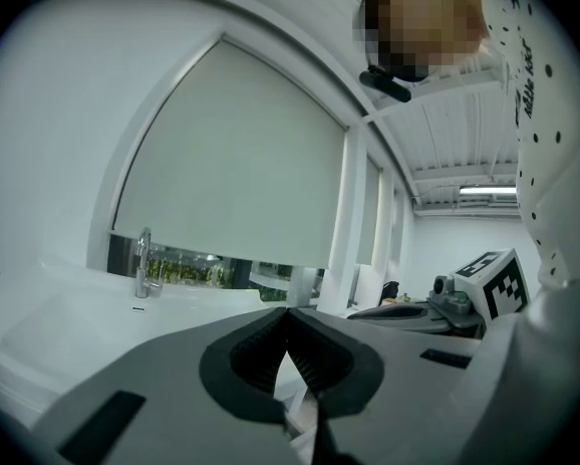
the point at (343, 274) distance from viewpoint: 1.257 meters
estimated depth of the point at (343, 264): 1.270 meters
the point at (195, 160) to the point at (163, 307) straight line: 0.685 meters
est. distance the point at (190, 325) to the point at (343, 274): 1.167 meters
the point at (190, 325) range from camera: 0.413 meters
